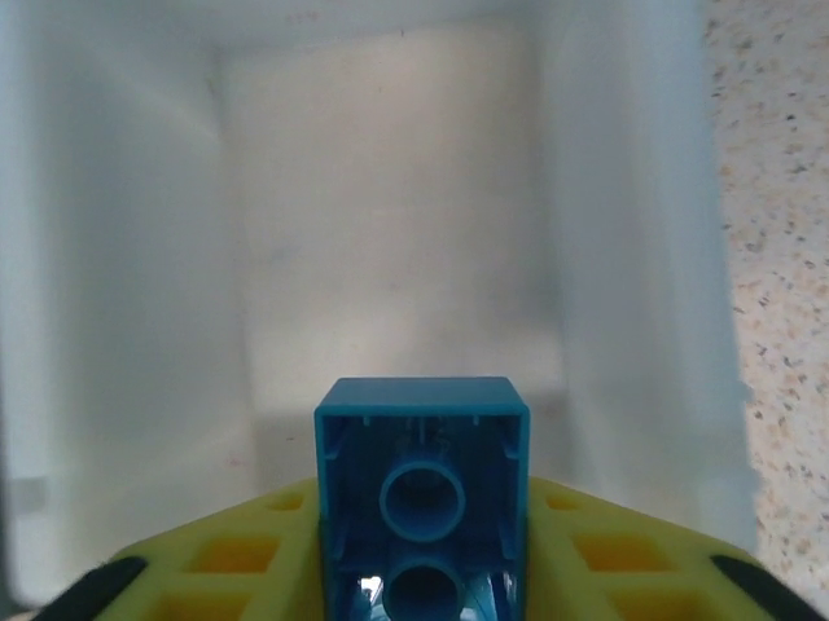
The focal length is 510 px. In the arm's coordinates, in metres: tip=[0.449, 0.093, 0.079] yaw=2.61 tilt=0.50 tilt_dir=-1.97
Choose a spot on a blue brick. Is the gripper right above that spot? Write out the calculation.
Blue brick: at (421, 456)
Going straight down, the gripper lands at: (423, 503)
Error right in the picture ≈ 0.001 m
Error up in the picture ≈ 0.012 m
Picture right, in the arm's axes = (cos(yaw), sin(yaw)) = (cos(2.61), sin(2.61)) = (-0.862, 0.507)
Picture up, in the arm's axes = (-sin(yaw), cos(yaw)) = (-0.507, -0.862)
Move = error right × picture right + error up × picture up = 0.001 × (-0.862, 0.507) + 0.012 × (-0.507, -0.862) = (-0.007, -0.010) m
Target = tip + move = (0.449, 0.093) + (-0.007, -0.010) = (0.442, 0.083) m
Distance to move = √((-0.007)² + (-0.010)²) = 0.012 m
Lined up (within 0.02 m)? 0.012 < 0.02, so yes
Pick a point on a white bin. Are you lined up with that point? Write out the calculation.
White bin: at (266, 199)
Going straight down, the gripper lands at: (423, 503)
Error right in the picture ≈ -0.054 m
Error up in the picture ≈ 0.075 m
Picture right, in the arm's axes = (cos(yaw), sin(yaw)) = (cos(2.61), sin(2.61)) = (-0.862, 0.507)
Picture up, in the arm's axes = (-sin(yaw), cos(yaw)) = (-0.507, -0.862)
Move = error right × picture right + error up × picture up = -0.054 × (-0.862, 0.507) + 0.075 × (-0.507, -0.862) = (0.009, -0.092) m
Target = tip + move = (0.449, 0.093) + (0.009, -0.092) = (0.458, 0.001) m
Distance to move = √(0.009² + (-0.092)²) = 0.092 m
Lined up (within 0.02 m)? 0.092 ≥ 0.02, so no
